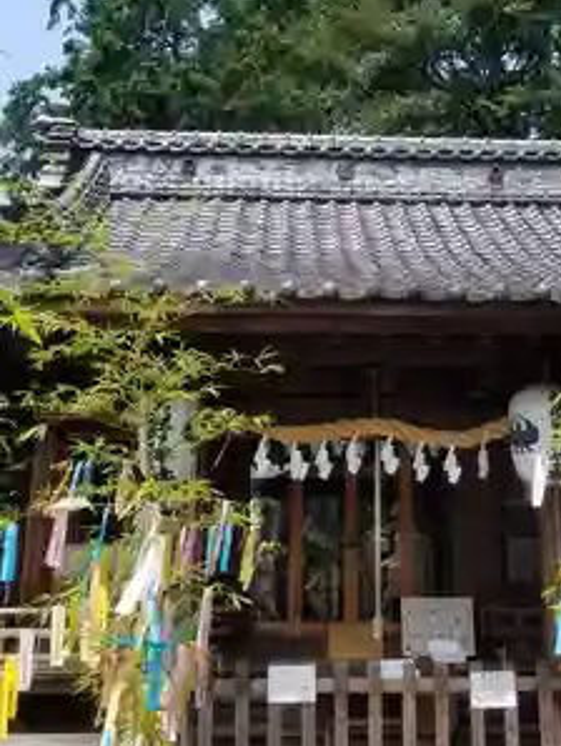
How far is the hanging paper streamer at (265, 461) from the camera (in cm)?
735.2
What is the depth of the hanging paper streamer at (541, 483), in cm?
697.3
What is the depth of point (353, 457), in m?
7.506
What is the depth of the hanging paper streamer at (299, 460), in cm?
746.3
